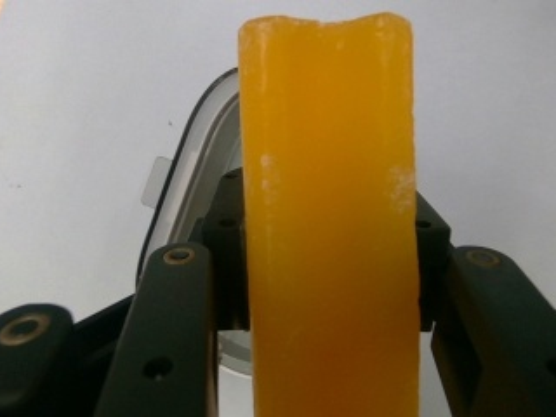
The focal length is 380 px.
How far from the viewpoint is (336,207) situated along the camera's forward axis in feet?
0.24

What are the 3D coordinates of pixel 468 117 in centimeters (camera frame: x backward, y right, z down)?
(-19.2, 9.8, -4.7)

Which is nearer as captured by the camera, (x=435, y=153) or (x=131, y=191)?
(x=435, y=153)

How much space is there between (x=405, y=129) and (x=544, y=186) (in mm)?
156

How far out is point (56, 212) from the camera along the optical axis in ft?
0.74

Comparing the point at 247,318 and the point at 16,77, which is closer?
the point at 247,318

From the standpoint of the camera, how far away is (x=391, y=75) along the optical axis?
0.237 ft

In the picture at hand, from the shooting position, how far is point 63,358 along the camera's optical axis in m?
0.06

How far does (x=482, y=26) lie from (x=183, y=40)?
0.16m

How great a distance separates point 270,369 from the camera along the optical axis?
75 millimetres

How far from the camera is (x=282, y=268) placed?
0.240 ft

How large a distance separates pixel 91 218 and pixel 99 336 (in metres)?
0.17

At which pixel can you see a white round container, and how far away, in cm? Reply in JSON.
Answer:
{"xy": [188, 165], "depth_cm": 14.3}

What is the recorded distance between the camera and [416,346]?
74mm

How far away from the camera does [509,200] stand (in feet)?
0.61

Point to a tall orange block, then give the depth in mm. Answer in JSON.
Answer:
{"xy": [329, 174], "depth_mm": 73}

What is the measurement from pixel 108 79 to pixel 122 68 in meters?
0.01

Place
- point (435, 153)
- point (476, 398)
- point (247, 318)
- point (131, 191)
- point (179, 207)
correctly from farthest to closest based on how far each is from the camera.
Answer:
point (131, 191) > point (435, 153) > point (179, 207) > point (247, 318) > point (476, 398)

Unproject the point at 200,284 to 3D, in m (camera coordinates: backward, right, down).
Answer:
(-0.069, -0.014, 0.014)
